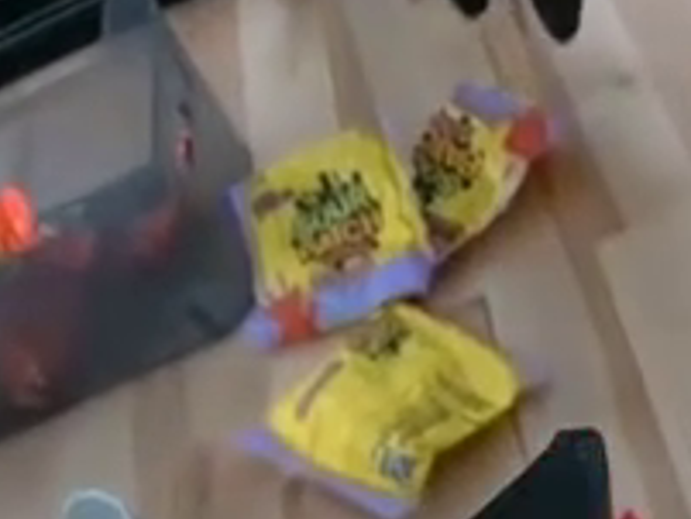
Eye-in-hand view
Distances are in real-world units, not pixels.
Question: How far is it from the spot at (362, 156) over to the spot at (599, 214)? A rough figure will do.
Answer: Close to 10 cm.

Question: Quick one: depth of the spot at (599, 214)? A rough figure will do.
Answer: Its depth is about 40 cm.

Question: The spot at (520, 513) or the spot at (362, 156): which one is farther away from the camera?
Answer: That's the spot at (362, 156).

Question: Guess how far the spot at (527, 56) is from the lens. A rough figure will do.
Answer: Somewhere near 47 cm.

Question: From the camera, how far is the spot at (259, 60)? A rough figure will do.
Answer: Maybe 56 cm.

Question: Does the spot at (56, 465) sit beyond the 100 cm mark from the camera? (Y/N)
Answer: N

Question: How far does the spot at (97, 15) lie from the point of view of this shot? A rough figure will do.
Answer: Its depth is about 64 cm.

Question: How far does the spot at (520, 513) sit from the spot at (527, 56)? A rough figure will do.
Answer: ~41 cm

